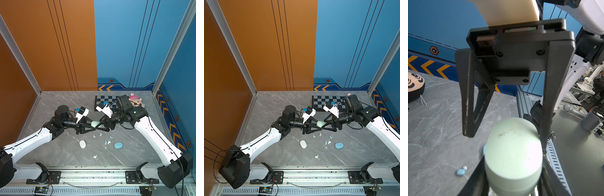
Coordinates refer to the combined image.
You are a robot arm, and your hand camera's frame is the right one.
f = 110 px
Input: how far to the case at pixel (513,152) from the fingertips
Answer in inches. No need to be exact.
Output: 1
